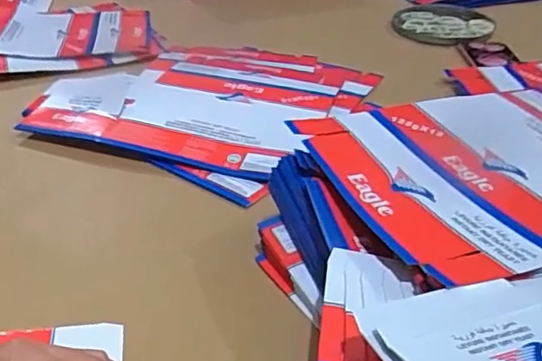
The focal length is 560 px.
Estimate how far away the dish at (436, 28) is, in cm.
96.7
